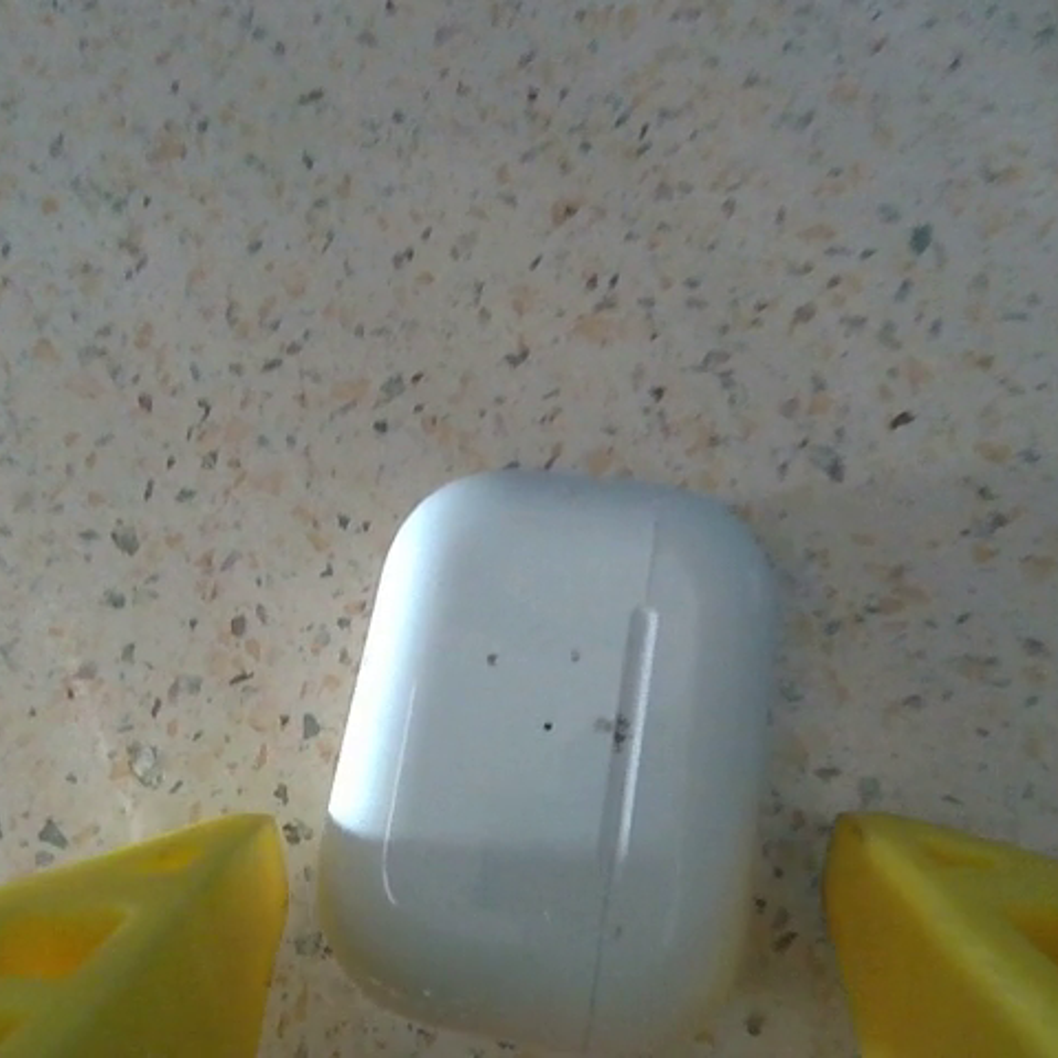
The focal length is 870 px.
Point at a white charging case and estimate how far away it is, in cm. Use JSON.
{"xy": [538, 849], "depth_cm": 8.2}
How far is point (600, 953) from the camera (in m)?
0.080
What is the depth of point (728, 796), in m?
0.085
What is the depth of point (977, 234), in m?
0.124
